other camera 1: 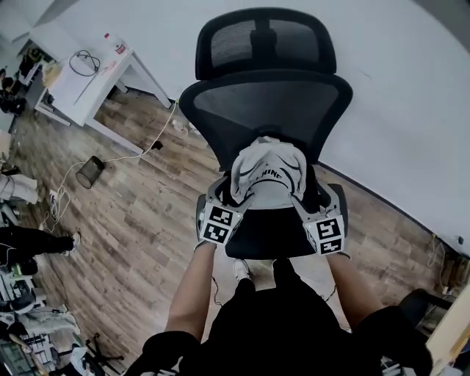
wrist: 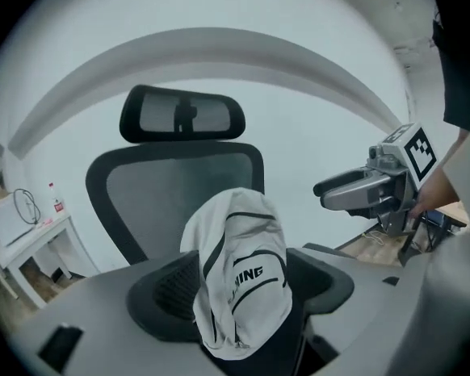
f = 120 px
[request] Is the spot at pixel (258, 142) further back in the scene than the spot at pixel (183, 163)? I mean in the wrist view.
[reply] Yes
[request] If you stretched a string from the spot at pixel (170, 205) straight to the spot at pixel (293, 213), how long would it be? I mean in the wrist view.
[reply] Measured in 3D, the distance from the spot at pixel (170, 205) to the spot at pixel (293, 213) is 57.9 centimeters.
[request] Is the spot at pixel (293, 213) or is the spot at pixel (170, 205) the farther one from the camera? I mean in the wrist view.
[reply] Between the spot at pixel (293, 213) and the spot at pixel (170, 205), the more distant from the lens is the spot at pixel (293, 213).
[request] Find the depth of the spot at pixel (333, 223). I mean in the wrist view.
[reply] The depth at the spot at pixel (333, 223) is 67.2 centimeters.
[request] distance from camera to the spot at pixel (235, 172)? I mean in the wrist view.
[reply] The distance from the camera to the spot at pixel (235, 172) is 43.5 centimeters.
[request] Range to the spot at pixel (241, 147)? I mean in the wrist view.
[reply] Measured from the camera, the spot at pixel (241, 147) is 43.4 centimeters away.
